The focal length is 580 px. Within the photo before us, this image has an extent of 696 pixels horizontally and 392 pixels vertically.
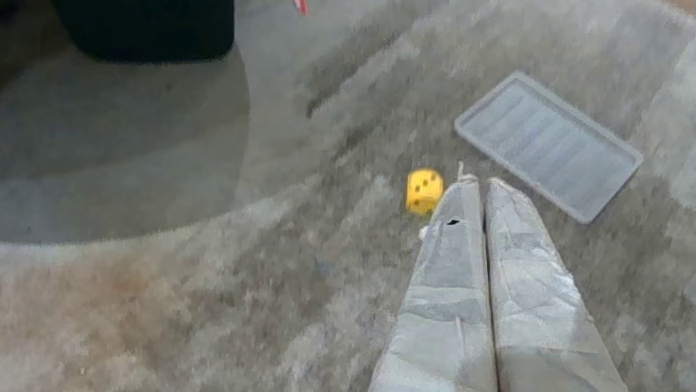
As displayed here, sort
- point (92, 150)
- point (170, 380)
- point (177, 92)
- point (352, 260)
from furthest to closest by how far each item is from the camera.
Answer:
point (177, 92)
point (92, 150)
point (352, 260)
point (170, 380)

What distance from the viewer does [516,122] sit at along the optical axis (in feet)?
3.042

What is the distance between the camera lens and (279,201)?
0.845 m

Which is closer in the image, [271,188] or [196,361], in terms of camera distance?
[196,361]

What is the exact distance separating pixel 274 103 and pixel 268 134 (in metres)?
0.064

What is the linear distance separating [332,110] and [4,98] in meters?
0.493

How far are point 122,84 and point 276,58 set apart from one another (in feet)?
0.806

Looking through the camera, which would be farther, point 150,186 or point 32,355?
point 150,186

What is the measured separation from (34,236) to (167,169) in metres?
0.190

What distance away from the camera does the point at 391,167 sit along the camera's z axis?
0.877 metres

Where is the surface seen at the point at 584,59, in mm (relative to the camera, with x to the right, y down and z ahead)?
(435, -252, 1019)

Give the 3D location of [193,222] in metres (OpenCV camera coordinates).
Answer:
(-0.209, 0.039, 0.825)

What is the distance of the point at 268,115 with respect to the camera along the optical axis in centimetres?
93.7

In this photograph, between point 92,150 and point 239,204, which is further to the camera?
point 92,150

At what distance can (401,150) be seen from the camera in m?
0.897

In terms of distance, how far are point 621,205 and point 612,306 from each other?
6.93 inches

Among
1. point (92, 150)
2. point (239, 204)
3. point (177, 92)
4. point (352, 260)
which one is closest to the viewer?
point (352, 260)

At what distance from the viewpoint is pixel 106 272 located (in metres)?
0.785

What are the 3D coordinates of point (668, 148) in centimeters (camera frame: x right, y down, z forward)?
(53.7, -8.1, 90.0)

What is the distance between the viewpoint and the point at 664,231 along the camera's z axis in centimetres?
80.9

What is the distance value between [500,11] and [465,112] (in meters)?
0.282

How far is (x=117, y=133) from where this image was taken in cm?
91.5

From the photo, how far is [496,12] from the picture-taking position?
3.571 feet
